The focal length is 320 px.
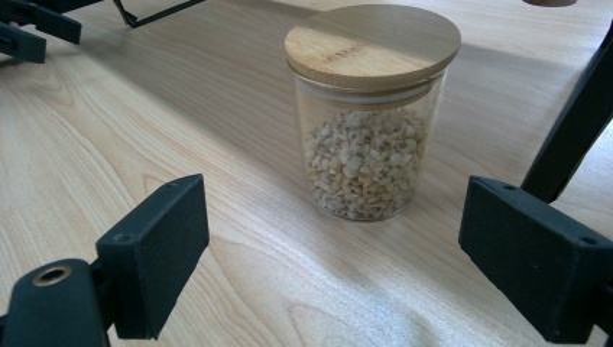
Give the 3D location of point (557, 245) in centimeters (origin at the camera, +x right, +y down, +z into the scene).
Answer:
(5.2, 1.5, 6.5)

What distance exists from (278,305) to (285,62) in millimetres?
222

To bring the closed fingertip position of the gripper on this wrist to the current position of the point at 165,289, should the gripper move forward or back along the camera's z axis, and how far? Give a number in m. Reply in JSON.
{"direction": "back", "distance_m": 0.041}

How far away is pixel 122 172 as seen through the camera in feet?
0.68

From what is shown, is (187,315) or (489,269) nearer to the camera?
(489,269)

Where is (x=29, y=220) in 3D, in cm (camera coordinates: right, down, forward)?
(-16.3, 2.8, 18.5)

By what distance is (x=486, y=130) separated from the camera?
20.1 centimetres

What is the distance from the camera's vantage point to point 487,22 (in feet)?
1.02

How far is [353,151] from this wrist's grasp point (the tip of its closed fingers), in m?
0.02

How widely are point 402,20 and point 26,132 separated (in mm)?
293

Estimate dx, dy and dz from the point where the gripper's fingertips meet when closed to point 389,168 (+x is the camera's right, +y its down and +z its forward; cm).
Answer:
(2.7, -0.8, 2.2)

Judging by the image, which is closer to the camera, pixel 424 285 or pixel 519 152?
pixel 424 285

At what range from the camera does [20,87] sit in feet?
1.01

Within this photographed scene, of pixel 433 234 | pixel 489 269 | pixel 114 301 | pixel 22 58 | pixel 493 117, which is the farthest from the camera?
pixel 22 58

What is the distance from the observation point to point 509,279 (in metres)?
0.08

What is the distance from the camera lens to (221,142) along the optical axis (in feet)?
0.71

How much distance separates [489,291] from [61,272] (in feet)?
0.49

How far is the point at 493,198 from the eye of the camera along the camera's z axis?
0.08 meters

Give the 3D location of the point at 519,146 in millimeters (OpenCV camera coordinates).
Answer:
(129, -16, 189)

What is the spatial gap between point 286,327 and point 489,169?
0.14 meters

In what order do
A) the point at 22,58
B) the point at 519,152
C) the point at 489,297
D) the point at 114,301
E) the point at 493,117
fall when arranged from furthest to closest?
the point at 22,58, the point at 493,117, the point at 519,152, the point at 489,297, the point at 114,301

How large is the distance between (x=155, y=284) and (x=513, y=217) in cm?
8.5

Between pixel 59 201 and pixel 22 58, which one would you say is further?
pixel 22 58

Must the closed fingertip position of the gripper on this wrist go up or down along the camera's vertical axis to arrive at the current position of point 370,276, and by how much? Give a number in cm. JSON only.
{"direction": "down", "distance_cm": 4.0}

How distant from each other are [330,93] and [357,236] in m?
0.08

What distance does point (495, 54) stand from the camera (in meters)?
0.27

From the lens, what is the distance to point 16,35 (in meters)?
0.26
